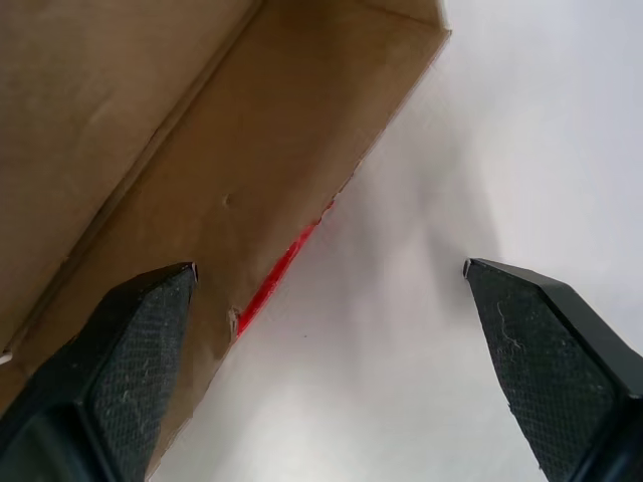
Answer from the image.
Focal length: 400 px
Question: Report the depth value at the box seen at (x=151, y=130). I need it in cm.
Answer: I'd say 11.6 centimeters.

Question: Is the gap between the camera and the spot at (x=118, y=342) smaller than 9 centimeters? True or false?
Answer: True

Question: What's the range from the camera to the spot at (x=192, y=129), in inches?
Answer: Close to 4.7 inches.

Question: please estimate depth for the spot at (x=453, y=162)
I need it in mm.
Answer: Around 114 millimeters.

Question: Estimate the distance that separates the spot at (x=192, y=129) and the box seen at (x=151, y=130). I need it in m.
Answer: Best guess: 0.012 meters.

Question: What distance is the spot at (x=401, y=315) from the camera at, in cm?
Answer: Around 11.1 centimeters.

